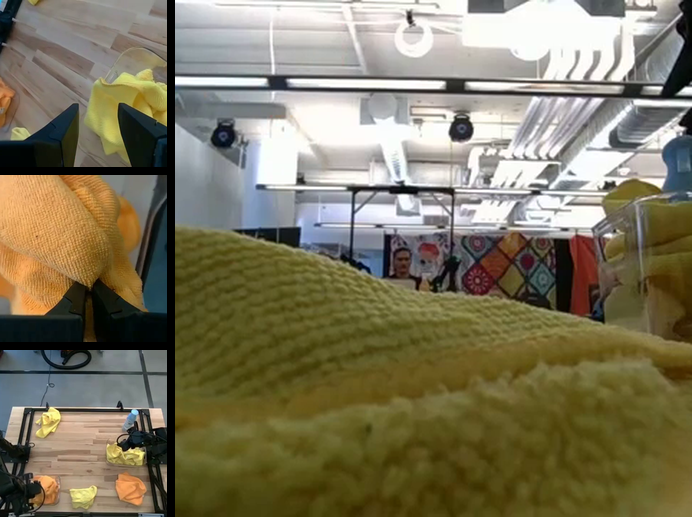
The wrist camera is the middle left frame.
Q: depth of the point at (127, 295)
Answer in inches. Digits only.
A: 4.1
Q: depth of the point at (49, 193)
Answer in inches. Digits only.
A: 3.6
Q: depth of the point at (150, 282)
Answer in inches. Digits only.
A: 10.3
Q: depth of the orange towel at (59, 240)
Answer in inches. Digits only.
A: 3.5
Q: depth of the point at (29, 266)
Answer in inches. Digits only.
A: 3.9
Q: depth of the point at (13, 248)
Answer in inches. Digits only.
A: 3.6
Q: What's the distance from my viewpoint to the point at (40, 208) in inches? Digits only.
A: 3.6
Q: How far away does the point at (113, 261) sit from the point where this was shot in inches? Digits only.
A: 4.3
